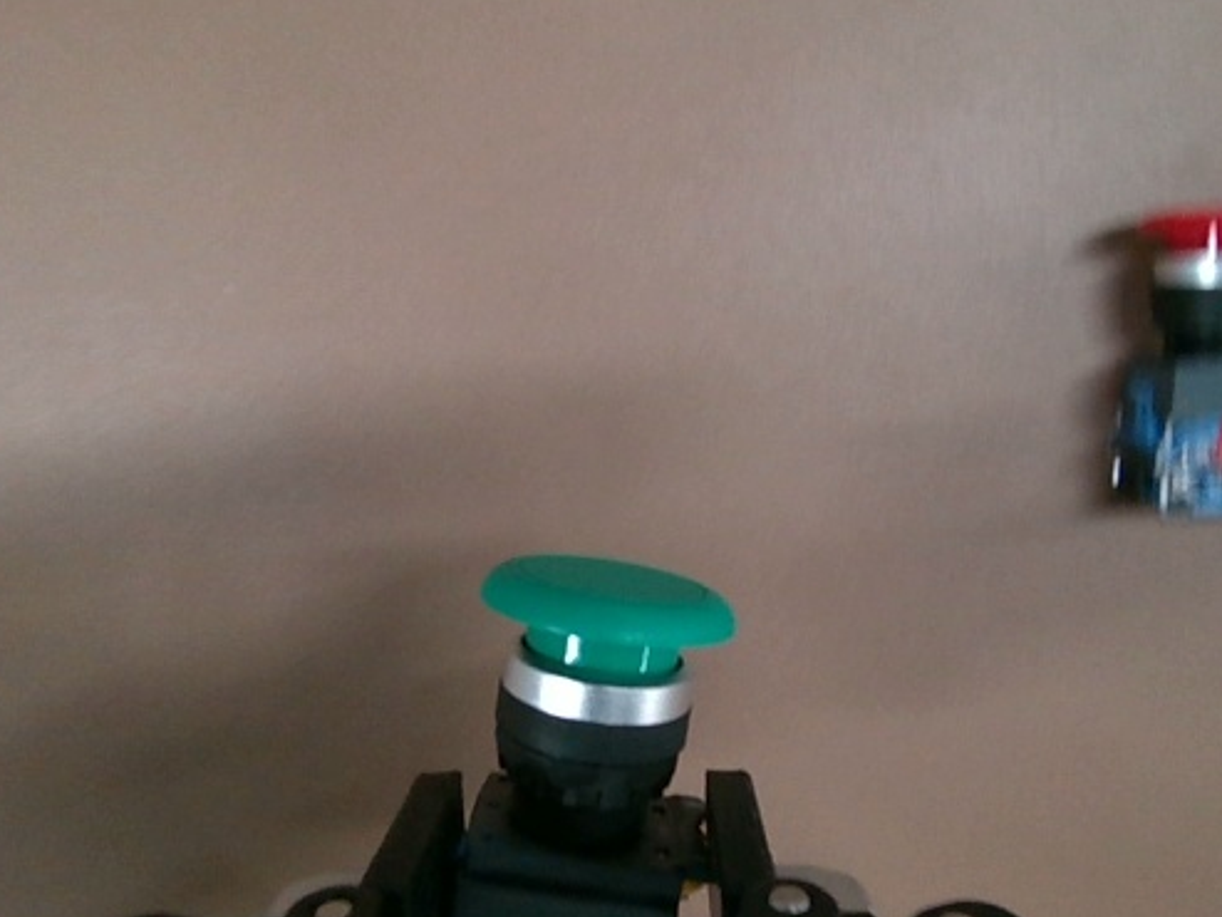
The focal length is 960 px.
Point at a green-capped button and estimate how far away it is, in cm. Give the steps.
Location: (608, 618)
Endpoints: (486, 604), (729, 639)
Size in the image = sqrt((729 - 486)^2 + (639 - 604)^2) = 246 px
Real size ≈ 3.6 cm
Depth = focal length * real size / size in the image = 960 * 3.6 / 246 = 14.0 cm
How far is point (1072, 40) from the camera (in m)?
0.25
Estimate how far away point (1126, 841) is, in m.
0.29
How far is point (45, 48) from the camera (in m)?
0.25
